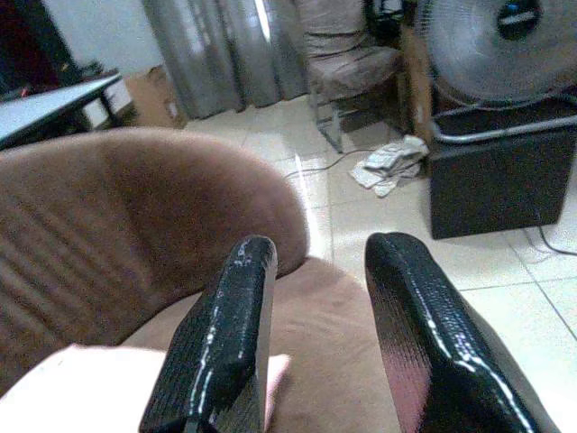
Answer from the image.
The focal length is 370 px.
> how much further is the point at <423, 96> than the point at <444, 138> from the cam
27.3 cm.
> How far is the point at <25, 191> from me, looking through this camera?
57.6 cm.
> In three-dimensional space, how far apart are the point at <444, 138> and the point at <423, 96>?
34.4 cm.
> Would you say the point at <68, 203> sits under 31 cm away from the camera? Write 1 for yes and 0 for no.
0
> What depth does the camera see the point at <357, 343> at?
56.2 cm.
> How much is the distance from the point at <245, 185> to the point at <123, 205>?
21.5 cm.
